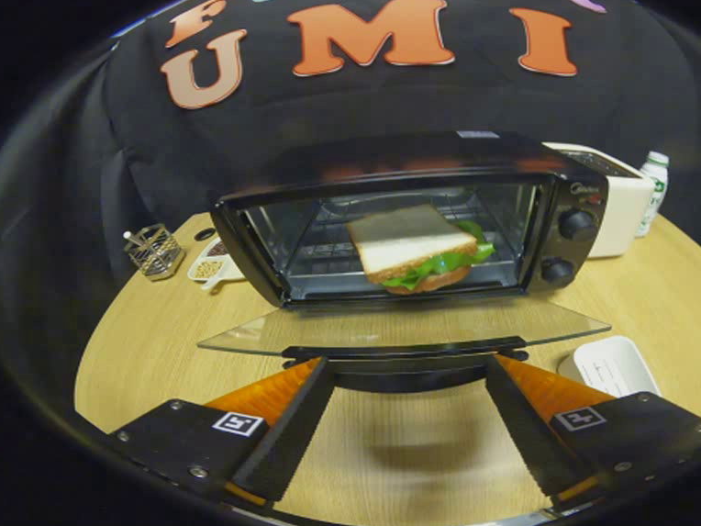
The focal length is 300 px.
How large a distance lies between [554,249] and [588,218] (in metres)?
0.049

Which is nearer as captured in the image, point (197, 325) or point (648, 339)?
point (648, 339)

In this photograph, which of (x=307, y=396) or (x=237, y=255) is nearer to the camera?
(x=307, y=396)

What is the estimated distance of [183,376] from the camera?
1.008ft

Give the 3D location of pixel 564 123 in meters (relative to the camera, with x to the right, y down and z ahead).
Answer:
(0.614, -0.486, 0.608)

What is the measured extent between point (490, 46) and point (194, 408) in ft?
3.138

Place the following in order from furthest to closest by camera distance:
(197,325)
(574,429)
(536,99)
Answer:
(536,99), (197,325), (574,429)

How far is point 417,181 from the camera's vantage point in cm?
22.0

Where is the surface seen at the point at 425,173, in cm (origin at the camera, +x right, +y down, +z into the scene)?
(5.7, -8.0, 21.7)

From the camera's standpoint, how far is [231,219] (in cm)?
25.0

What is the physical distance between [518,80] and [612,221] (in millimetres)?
612

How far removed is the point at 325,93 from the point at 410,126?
274 millimetres

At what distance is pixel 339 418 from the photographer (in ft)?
0.792

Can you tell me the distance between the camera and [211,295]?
44.8 centimetres

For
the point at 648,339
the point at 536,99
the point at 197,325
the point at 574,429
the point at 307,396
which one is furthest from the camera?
the point at 536,99

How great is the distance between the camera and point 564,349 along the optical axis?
0.241 m

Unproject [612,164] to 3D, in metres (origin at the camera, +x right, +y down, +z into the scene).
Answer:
(0.416, -0.187, 0.310)

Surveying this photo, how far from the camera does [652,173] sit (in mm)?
266

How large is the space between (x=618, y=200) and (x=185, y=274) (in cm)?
73.9

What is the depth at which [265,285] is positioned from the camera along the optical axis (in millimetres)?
309

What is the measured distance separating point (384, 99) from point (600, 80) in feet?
2.315

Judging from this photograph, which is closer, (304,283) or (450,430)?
(450,430)

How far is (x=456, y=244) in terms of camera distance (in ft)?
0.888
